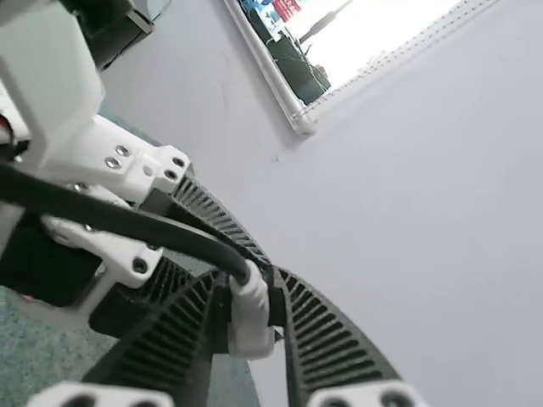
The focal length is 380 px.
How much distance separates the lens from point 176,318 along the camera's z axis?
96 mm

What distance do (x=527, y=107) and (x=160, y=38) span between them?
89.5 centimetres

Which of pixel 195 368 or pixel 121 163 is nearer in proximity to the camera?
pixel 195 368

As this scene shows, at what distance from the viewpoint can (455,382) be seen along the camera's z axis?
44.7 centimetres

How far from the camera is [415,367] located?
473mm

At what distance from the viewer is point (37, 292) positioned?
132 mm

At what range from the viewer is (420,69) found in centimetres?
60.9

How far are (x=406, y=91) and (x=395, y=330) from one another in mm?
363

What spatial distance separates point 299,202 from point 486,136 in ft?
0.94

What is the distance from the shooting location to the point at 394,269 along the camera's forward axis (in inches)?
20.64

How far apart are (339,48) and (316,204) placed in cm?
34.7

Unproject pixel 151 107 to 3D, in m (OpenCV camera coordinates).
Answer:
(-0.316, -0.239, 0.946)

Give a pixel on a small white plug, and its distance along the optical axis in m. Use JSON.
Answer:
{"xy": [243, 318], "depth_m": 0.114}

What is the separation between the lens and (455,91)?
0.57 m

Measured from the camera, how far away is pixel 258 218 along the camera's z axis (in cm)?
67.6

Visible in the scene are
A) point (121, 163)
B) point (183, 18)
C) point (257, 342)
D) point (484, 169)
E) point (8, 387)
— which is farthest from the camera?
point (183, 18)

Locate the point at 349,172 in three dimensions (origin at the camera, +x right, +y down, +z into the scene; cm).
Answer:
(11.2, -5.0, 60.8)

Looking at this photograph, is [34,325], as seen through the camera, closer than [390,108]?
Yes
